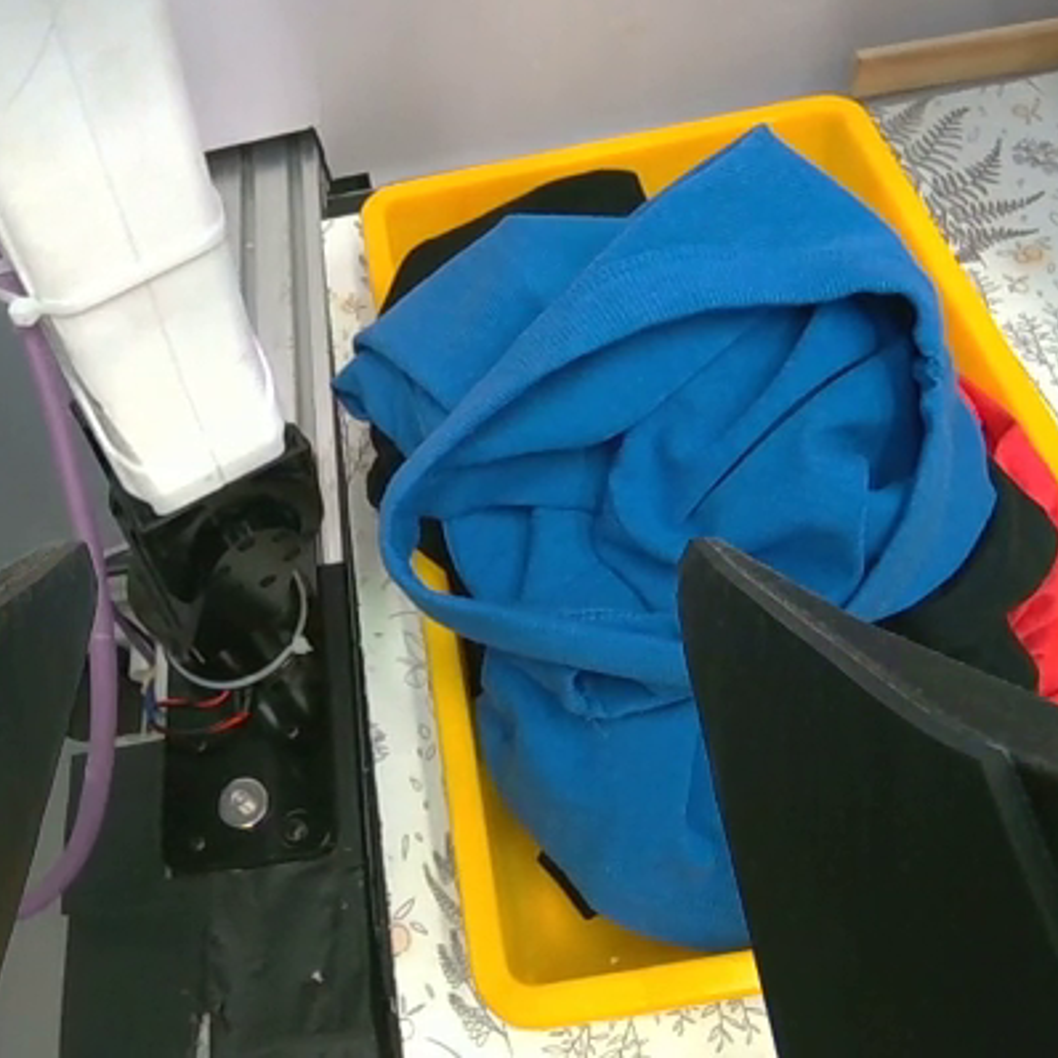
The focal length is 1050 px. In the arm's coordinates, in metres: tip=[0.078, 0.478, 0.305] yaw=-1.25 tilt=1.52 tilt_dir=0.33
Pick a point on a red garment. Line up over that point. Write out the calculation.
Red garment: pixel (1043, 626)
Spot straight below the gripper: (513, 927)
Gap right in the picture ~ 0.185 m
Gap up in the picture ~ 0.086 m
Picture right, in the arm's axes = (cos(yaw), sin(yaw)) = (cos(-1.25), sin(-1.25)) = (0.315, -0.949)
Picture up, in the arm's axes = (-sin(yaw), cos(yaw)) = (0.949, 0.315)
Move = gap right * picture right + gap up * picture up = 0.185 * (0.315, -0.949) + 0.086 * (0.949, 0.315) = (0.140, -0.148) m
Target = tip + move = (0.078, 0.478) + (0.140, -0.148) = (0.218, 0.330) m
Distance to move = sqrt(0.140**2 + (-0.148)**2) = 0.204 m
Already lined up (within 0.02 m)? 0.204 >= 0.02, so no
